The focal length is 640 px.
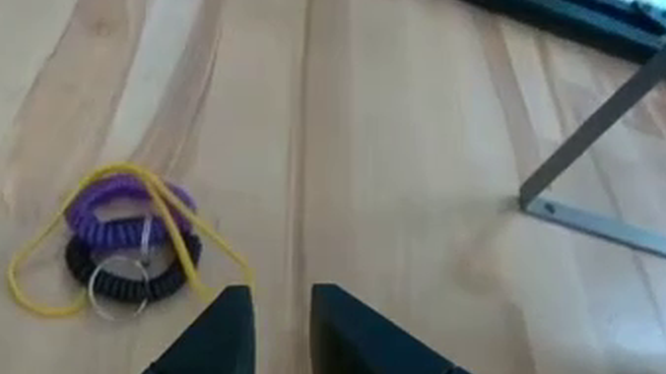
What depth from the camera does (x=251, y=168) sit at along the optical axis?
324 millimetres

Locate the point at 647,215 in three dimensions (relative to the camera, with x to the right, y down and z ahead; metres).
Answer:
(0.197, 0.019, 0.443)

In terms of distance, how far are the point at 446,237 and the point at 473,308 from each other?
0.042 metres

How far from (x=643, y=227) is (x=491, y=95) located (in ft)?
0.417

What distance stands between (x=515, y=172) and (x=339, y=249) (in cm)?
15.4

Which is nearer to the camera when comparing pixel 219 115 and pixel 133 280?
pixel 133 280

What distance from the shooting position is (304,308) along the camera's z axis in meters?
0.282

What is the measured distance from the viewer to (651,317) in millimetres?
376

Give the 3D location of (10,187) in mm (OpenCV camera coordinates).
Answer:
(-137, 0, 257)

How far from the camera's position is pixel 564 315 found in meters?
0.348

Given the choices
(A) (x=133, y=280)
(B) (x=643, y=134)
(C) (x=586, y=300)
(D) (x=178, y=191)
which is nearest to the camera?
(A) (x=133, y=280)

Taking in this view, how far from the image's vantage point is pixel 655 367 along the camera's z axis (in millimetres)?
350

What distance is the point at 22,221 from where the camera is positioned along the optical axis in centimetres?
24.9

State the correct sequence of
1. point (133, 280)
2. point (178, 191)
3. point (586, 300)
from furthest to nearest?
point (586, 300) > point (178, 191) > point (133, 280)

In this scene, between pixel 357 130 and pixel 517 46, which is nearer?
pixel 357 130

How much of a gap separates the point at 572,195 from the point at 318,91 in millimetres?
171

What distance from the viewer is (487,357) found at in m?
0.308

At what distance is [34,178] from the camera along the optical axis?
0.872 ft

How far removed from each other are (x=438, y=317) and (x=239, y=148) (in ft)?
0.421

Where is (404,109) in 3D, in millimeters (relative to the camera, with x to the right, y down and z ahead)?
(43, -48, 413)

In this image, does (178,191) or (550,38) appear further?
(550,38)

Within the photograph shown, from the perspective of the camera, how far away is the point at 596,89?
1.750 feet

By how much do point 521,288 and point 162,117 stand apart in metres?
0.205
